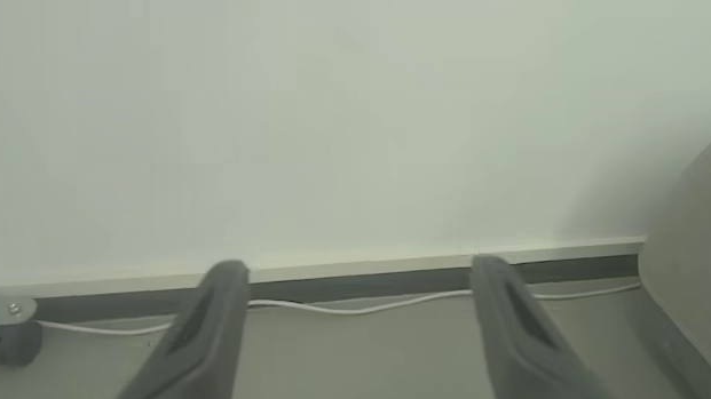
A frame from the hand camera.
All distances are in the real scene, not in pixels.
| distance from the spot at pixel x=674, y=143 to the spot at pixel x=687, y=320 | 26.5 centimetres |
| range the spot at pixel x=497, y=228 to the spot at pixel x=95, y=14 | 55.6 centimetres |
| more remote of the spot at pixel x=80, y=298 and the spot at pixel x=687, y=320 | the spot at pixel x=80, y=298 |
